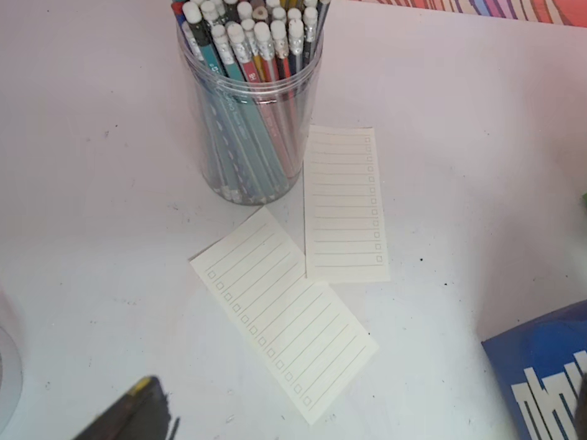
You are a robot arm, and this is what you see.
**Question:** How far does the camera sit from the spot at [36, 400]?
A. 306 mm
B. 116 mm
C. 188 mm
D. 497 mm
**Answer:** A.

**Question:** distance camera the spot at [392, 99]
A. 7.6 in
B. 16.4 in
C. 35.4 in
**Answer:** B.

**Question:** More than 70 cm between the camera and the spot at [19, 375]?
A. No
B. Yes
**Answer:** A.

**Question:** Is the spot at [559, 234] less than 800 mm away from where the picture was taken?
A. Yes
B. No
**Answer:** A.

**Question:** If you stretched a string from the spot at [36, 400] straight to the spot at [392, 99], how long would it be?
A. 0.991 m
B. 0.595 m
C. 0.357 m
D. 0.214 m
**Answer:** C.

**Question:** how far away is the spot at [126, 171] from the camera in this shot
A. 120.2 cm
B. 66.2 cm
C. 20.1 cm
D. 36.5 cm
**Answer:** D.

